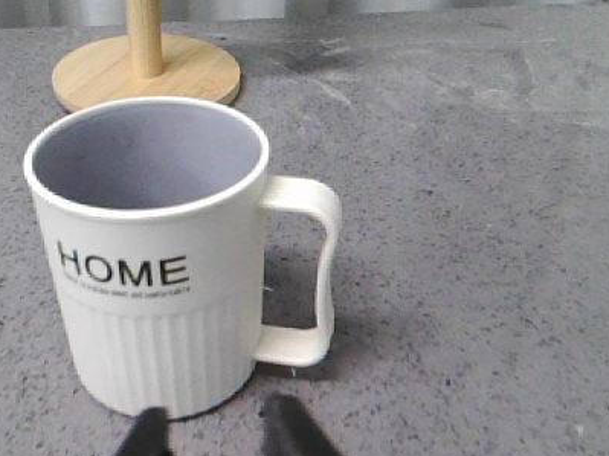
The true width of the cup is 9.8 cm.
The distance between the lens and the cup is 22.3 cm.
